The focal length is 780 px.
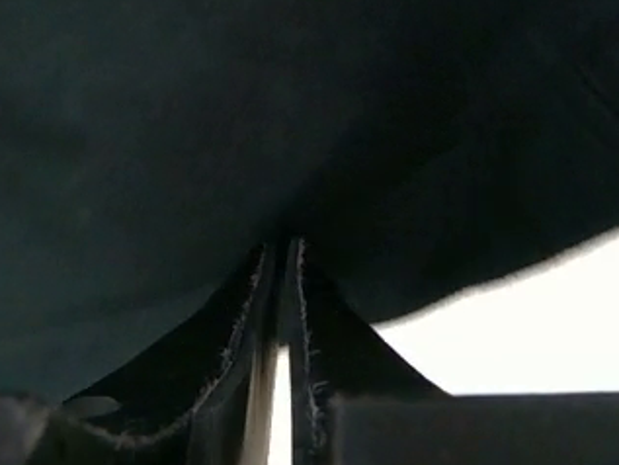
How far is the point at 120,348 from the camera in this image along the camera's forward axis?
0.564 feet

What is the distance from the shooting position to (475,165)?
0.467ft

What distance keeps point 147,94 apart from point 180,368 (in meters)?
0.069

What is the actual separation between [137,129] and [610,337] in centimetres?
10.8

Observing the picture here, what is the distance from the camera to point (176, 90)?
14.0cm

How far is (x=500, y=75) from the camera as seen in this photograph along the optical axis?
0.132m

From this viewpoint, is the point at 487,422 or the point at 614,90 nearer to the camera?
the point at 487,422

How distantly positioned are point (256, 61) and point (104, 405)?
0.076 m

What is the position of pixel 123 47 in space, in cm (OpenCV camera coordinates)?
(-3.4, -3.3, 13.8)

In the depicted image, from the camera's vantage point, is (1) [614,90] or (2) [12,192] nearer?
(1) [614,90]

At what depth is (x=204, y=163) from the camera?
0.146 meters

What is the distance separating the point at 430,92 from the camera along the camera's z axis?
0.440 ft

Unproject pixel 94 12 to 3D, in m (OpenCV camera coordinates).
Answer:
(-0.039, -0.039, 0.136)

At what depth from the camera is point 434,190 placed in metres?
0.146

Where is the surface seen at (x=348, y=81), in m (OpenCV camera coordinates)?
(0.007, -0.027, 0.133)

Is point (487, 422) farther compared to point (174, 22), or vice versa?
point (174, 22)

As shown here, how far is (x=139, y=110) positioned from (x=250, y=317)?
56mm

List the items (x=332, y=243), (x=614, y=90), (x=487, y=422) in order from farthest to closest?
(x=332, y=243) > (x=614, y=90) > (x=487, y=422)

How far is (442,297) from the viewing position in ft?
0.520

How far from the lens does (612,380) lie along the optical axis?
6.84 inches

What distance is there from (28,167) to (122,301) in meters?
0.034

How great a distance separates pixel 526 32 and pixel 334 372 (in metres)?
0.072

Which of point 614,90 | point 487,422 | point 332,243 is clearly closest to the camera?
point 487,422
